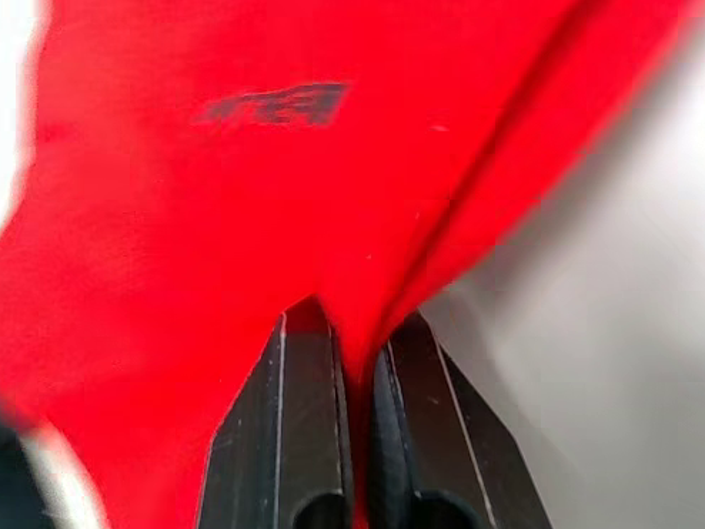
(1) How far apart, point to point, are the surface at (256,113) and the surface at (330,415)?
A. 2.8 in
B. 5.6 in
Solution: A
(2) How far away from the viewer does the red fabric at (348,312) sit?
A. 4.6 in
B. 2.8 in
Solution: B
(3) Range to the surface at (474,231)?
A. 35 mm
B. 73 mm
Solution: B
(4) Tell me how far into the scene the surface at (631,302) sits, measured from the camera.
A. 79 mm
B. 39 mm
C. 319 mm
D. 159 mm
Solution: A
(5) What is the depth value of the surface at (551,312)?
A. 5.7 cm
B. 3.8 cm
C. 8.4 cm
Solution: C
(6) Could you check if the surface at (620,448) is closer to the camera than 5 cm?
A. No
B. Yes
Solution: A
